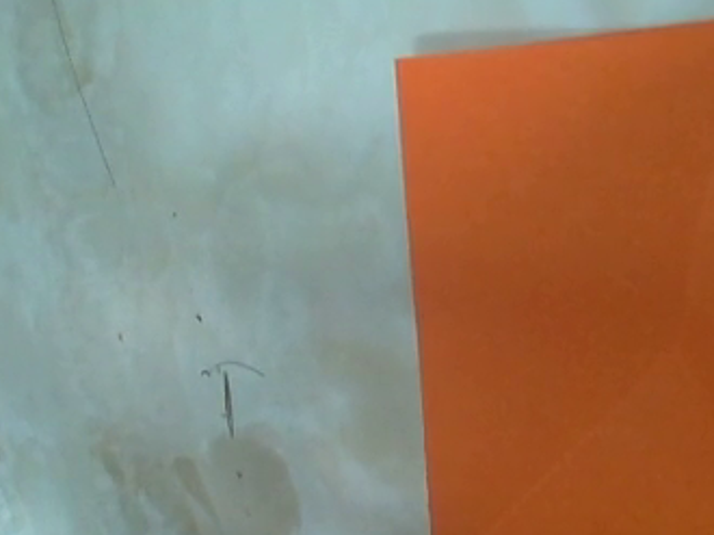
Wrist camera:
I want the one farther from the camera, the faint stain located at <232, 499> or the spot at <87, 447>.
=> spot at <87, 447>
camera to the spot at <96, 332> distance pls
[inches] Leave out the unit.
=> 6.6
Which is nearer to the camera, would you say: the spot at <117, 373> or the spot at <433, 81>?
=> spot at <433, 81>
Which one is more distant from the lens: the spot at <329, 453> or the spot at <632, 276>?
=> spot at <329, 453>
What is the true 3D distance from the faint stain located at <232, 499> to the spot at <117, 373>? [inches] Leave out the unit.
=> 1.6
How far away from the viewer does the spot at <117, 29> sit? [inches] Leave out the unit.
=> 5.4
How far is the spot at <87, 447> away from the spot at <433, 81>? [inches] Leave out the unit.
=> 5.3
